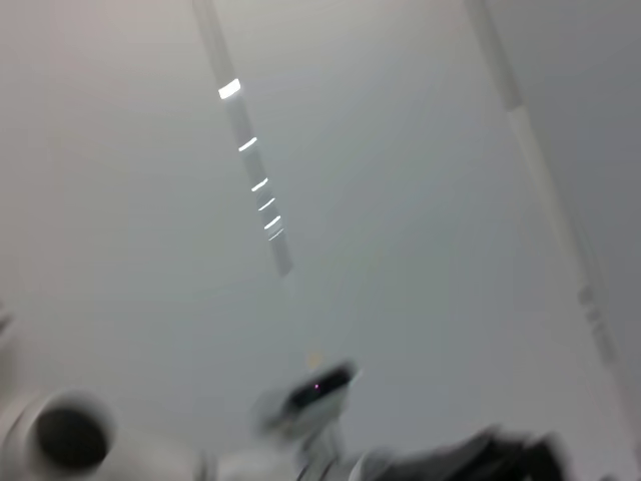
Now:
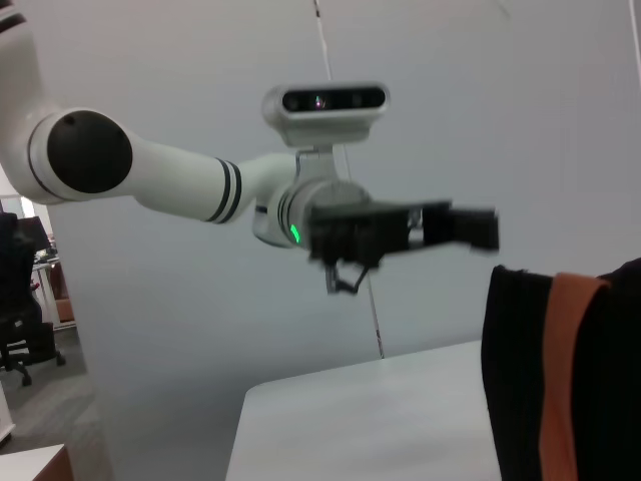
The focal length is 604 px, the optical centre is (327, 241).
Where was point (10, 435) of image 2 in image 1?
out of view
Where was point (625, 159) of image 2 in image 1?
[572, 354]
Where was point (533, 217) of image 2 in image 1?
[496, 419]
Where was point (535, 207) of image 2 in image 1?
[496, 409]
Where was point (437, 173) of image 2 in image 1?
[398, 383]
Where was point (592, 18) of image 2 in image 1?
[517, 231]
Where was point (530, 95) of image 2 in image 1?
[473, 303]
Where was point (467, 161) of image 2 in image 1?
[425, 369]
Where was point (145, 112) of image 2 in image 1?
[113, 352]
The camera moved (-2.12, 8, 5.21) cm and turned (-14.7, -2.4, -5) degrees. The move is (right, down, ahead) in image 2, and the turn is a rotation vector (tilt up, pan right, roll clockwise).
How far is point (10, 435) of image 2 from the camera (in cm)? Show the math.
In image 1: out of view, so can't triangulate
Estimated depth ≈ 290.9 cm
